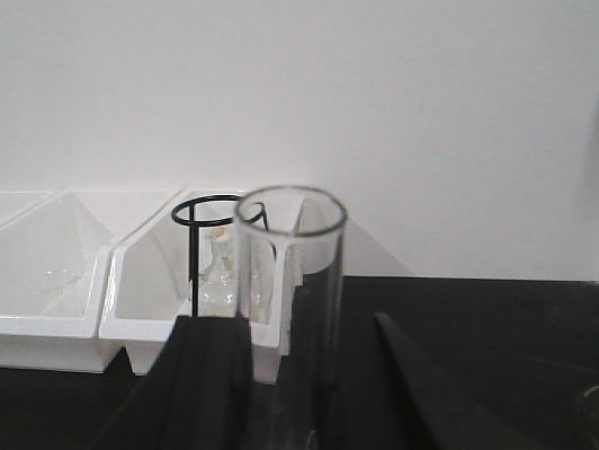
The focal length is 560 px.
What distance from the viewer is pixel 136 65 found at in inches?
24.28

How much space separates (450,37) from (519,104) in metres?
0.097

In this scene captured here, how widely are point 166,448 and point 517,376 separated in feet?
1.508

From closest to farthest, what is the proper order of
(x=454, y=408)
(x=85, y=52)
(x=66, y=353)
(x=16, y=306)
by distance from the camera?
1. (x=454, y=408)
2. (x=66, y=353)
3. (x=16, y=306)
4. (x=85, y=52)

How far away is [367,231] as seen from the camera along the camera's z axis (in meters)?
0.647

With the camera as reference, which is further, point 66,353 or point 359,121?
point 359,121

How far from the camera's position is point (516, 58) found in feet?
1.836

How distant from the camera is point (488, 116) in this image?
1.911 feet

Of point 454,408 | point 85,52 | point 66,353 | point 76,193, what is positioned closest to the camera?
point 454,408

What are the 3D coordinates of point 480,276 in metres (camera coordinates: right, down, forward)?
(0.204, 0.058, 0.643)

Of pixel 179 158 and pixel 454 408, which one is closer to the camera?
pixel 454 408

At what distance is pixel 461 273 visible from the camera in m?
0.645

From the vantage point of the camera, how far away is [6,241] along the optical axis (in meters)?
0.564

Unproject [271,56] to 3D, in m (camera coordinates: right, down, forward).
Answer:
(-0.030, -0.180, 0.592)

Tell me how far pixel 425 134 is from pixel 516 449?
551mm

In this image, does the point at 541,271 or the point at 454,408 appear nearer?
the point at 454,408

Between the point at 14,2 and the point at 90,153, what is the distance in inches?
7.27

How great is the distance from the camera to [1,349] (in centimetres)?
51.3

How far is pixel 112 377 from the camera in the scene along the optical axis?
1.654ft

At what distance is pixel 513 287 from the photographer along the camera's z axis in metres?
0.621

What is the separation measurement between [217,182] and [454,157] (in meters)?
0.267

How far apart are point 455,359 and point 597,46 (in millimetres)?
328

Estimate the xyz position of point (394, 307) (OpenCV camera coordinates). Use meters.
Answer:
(0.099, 0.086, 0.593)
